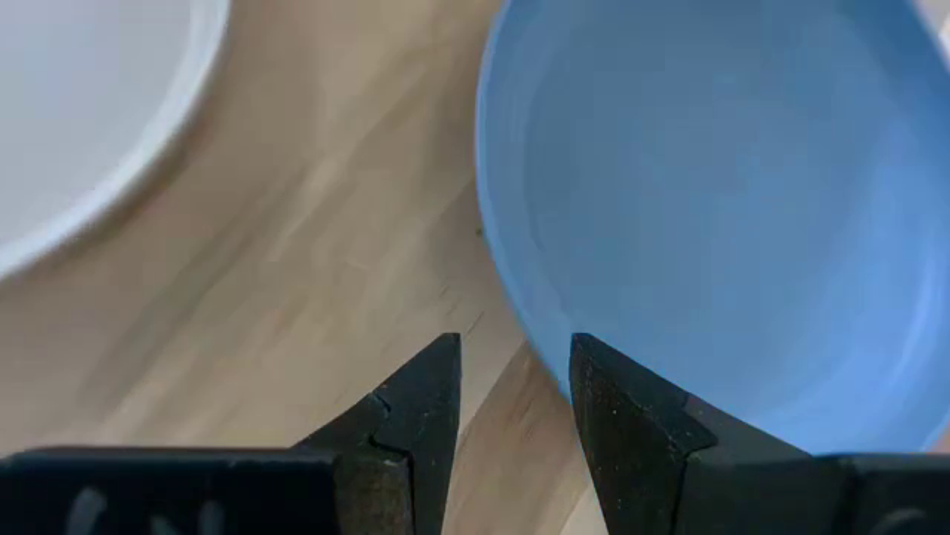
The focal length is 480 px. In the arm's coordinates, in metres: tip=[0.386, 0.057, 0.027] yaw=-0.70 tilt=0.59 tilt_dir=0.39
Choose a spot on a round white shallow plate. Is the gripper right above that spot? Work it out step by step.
Round white shallow plate: pixel (107, 60)
Going straight down, the gripper lands at: (474, 354)
Error right in the picture ≈ -0.101 m
Error up in the picture ≈ 0.075 m
Picture right, in the arm's axes = (cos(yaw), sin(yaw)) = (cos(-0.70), sin(-0.70)) = (0.765, -0.644)
Picture up, in the arm's axes = (-sin(yaw), cos(yaw)) = (0.644, 0.765)
Move = error right × picture right + error up × picture up = -0.101 × (0.765, -0.644) + 0.075 × (0.644, 0.765) = (-0.029, 0.122) m
New position = tip + move = (0.386, 0.057) + (-0.029, 0.122) = (0.357, 0.179) m
Length of the move = √((-0.029)² + 0.122²) = 0.125 m
Lined up (within 0.02 m)? 0.125 ≥ 0.02, so no
